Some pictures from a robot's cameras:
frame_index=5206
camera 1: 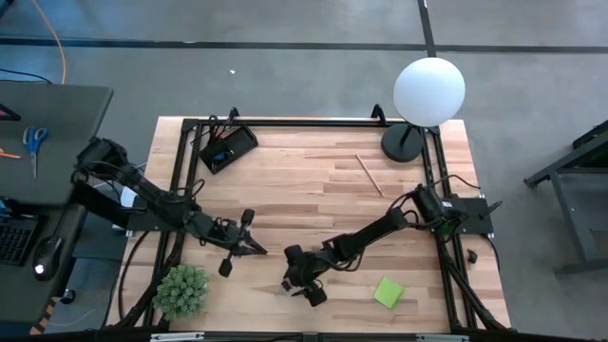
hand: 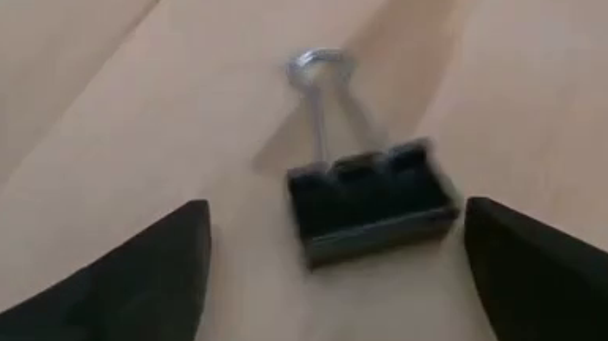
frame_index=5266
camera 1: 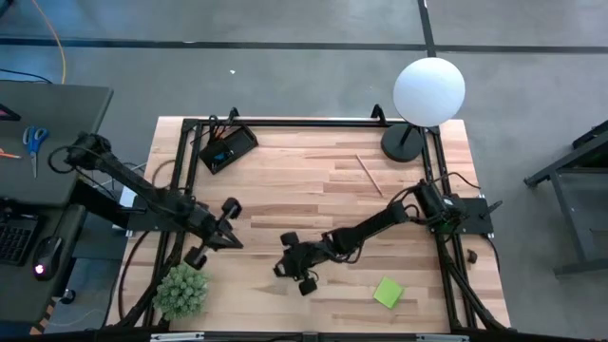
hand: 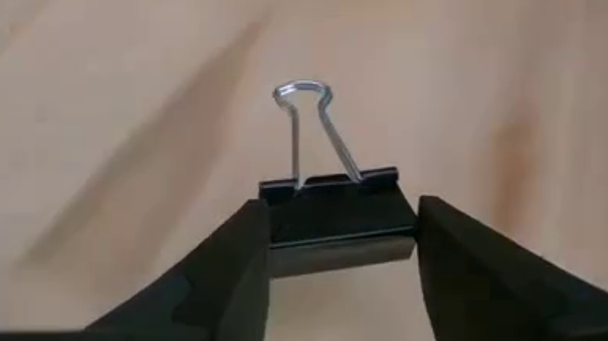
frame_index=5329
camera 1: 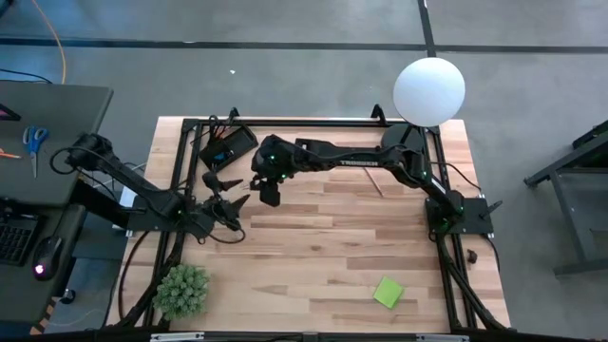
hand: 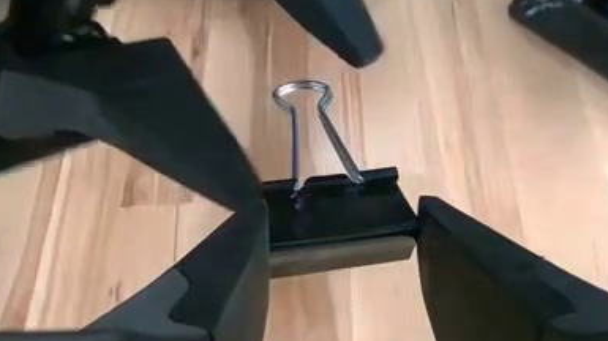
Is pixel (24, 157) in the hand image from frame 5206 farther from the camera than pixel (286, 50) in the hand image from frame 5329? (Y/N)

N.

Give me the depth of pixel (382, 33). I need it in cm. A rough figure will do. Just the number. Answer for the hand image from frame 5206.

13

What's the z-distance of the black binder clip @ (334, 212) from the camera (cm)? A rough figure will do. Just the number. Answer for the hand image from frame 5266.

11

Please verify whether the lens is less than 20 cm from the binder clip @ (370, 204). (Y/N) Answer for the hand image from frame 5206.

Y.

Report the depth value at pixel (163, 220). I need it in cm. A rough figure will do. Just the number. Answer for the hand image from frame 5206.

9

